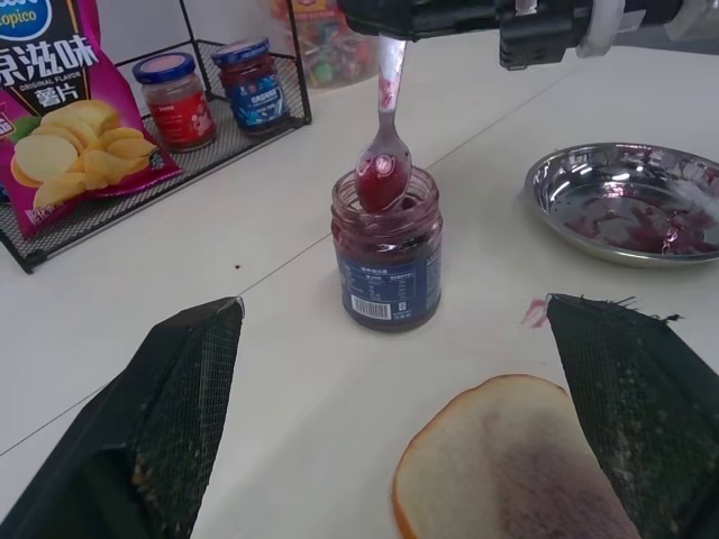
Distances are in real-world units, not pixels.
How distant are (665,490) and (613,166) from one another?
32.4 cm

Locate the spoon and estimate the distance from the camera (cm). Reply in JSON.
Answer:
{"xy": [385, 146], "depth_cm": 20.9}

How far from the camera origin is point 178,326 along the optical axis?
0.077 meters

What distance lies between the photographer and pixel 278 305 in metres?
0.285

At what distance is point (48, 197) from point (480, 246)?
1.094 feet

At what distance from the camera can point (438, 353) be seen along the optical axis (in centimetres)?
24.5

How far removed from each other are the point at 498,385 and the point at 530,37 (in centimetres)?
15.5

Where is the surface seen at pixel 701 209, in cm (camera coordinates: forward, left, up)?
(29.5, -23.0, 4.1)

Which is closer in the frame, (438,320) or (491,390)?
(491,390)

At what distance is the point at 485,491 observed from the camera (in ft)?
0.566

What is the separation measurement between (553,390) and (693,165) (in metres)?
0.218

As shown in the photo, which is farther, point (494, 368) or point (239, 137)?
point (239, 137)

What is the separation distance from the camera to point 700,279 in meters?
0.263

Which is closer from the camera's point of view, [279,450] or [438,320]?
[279,450]

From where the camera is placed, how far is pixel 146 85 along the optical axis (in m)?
0.428

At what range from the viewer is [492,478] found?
0.176m

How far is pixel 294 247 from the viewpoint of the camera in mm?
329

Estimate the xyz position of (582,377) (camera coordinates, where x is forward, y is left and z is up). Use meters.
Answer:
(0.087, -0.044, -0.021)
